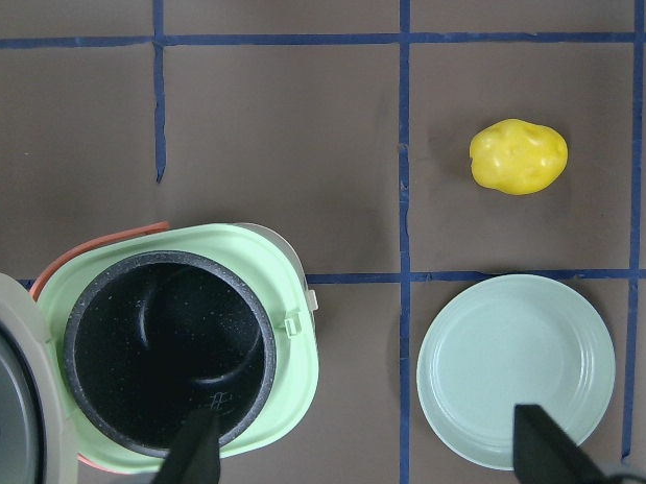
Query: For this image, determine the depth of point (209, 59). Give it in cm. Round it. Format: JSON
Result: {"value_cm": 48}
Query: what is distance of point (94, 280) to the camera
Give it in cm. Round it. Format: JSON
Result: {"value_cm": 31}
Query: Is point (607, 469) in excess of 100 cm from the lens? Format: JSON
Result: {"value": false}
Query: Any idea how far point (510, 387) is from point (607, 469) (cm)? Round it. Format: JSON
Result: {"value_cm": 14}
